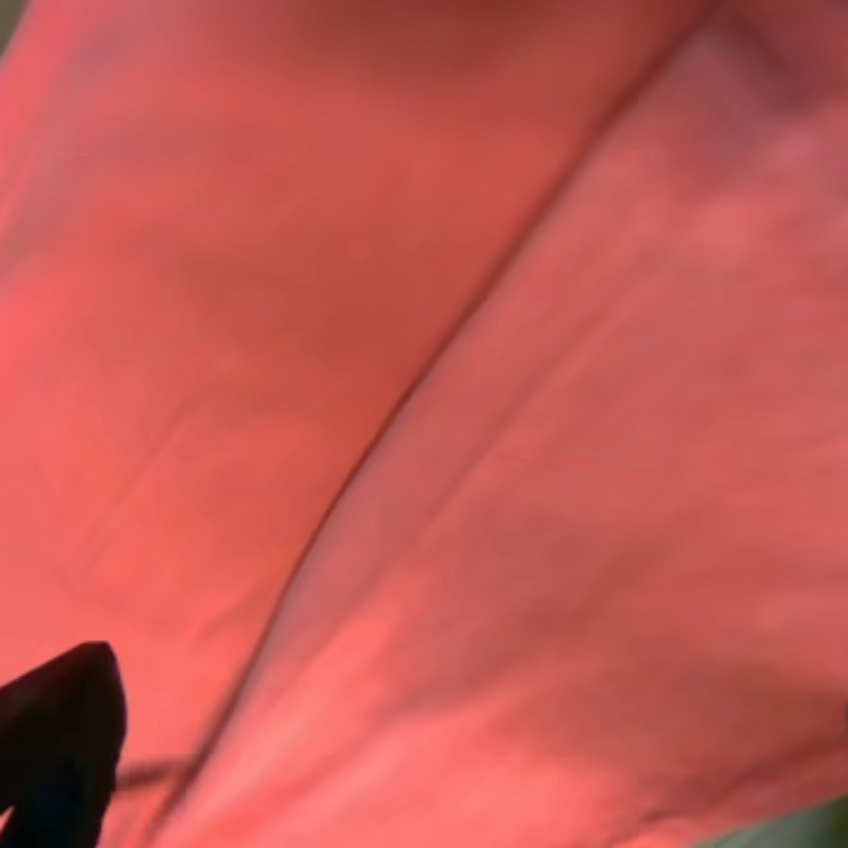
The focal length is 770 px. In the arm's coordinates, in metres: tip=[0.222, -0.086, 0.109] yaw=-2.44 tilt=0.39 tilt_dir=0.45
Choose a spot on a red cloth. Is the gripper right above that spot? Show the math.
Red cloth: pixel (505, 363)
Spot straight below the gripper: (653, 413)
Gap right in the picture: about -0.042 m
Gap up in the picture: about 0.009 m
Picture right, in the arm's axes = (cos(yaw), sin(yaw)) = (cos(-2.44), sin(-2.44)) = (-0.764, -0.645)
Picture up, in the arm's axes = (-sin(yaw), cos(yaw)) = (0.645, -0.764)
Move = gap right * picture right + gap up * picture up = -0.042 * (-0.764, -0.645) + 0.009 * (0.645, -0.764) = (0.038, 0.020) m
New position = tip + move = (0.222, -0.086) + (0.038, 0.020) = (0.260, -0.066) m
Distance to move = sqrt(0.038^2 + 0.020^2) = 0.043 m
Lined up (within 0.02 m)? 0.043 >= 0.02, so no
